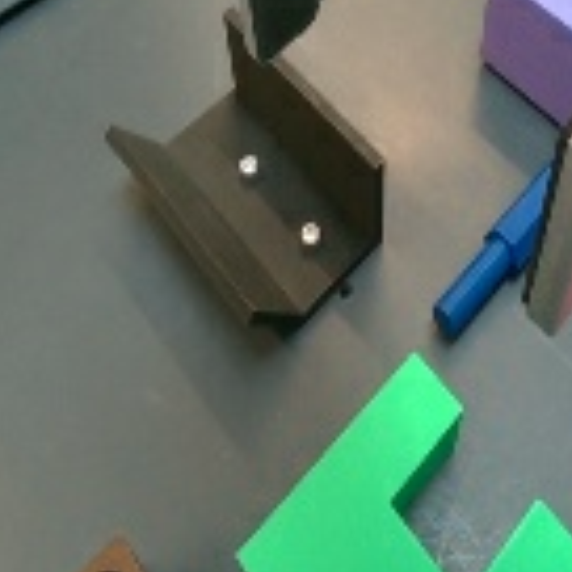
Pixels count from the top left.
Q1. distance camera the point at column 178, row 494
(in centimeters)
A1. About 30.3 centimeters.

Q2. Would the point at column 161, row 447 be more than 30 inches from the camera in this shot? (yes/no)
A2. No.

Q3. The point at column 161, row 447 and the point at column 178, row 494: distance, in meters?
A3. About 0.020 meters.

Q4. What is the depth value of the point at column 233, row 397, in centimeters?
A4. About 32.1 centimeters.

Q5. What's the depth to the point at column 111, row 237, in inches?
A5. About 14.6 inches.

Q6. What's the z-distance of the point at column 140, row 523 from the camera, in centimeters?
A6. About 29.9 centimeters.

